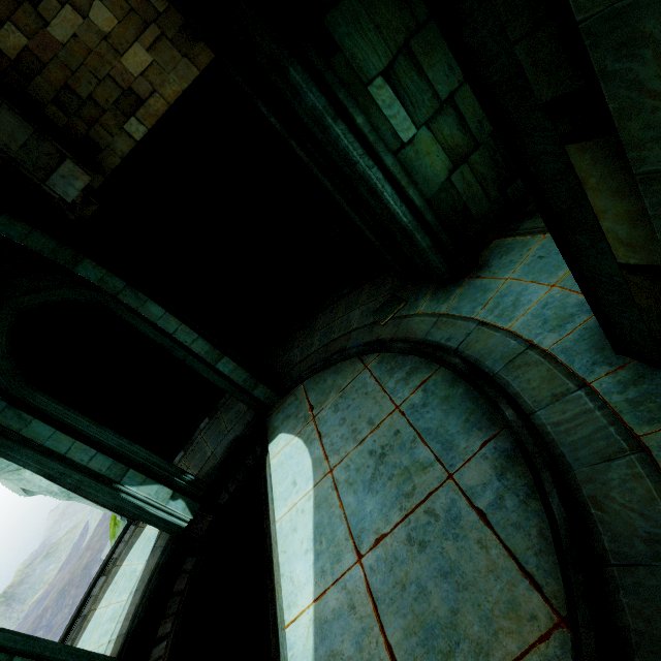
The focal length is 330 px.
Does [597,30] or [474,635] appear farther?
[474,635]

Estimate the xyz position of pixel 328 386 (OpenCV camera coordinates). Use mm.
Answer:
(-36, 1308, 7680)

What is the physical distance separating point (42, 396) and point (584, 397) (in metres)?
9.50

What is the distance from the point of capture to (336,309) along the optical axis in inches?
407

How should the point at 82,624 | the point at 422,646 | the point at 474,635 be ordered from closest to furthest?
the point at 474,635 < the point at 422,646 < the point at 82,624

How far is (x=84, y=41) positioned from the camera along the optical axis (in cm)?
586

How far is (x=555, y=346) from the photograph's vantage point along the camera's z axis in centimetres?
428

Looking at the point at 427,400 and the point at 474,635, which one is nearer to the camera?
the point at 474,635

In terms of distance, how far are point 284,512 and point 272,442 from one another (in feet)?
6.84

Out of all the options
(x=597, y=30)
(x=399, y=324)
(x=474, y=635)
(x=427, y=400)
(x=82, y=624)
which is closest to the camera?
(x=597, y=30)

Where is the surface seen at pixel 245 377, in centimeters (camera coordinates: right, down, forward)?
(-219, 121, 849)

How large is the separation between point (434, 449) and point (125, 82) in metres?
8.35

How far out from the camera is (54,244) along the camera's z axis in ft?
20.2

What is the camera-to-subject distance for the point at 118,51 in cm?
600

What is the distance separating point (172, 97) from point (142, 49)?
84 cm

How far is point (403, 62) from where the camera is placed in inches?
218

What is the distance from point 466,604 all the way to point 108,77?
9.54 metres

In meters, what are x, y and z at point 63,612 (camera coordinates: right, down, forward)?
(-32.14, 34.00, 39.78)

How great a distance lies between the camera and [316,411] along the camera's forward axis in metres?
7.35

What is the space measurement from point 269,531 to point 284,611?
5.40 feet

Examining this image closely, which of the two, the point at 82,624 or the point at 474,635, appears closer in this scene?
the point at 474,635

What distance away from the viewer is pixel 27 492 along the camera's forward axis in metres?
11.9

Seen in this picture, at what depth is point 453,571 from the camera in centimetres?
346
